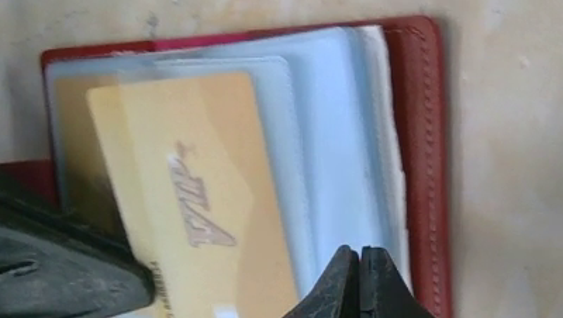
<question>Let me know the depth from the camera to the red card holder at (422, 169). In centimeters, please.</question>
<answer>15.7 cm.</answer>
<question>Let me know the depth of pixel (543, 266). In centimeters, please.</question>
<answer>14.6 cm.</answer>
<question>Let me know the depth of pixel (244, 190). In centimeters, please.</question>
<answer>17.6 cm.</answer>
